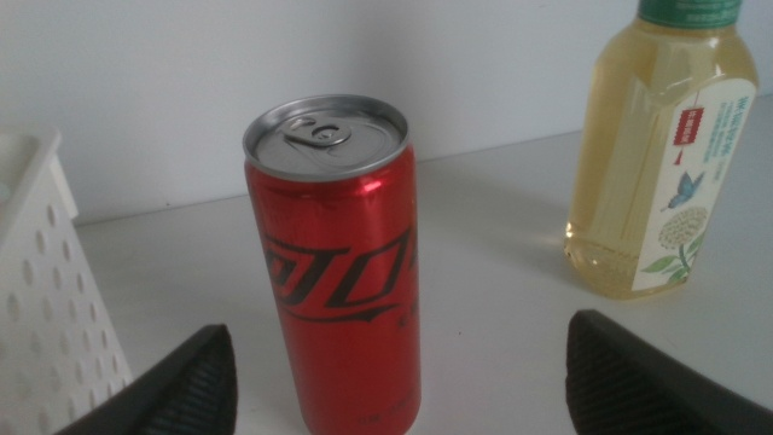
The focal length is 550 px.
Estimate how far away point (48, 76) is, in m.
0.346
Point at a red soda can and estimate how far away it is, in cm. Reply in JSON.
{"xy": [336, 261], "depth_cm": 16.9}
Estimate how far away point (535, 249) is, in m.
0.357
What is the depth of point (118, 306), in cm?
33.0
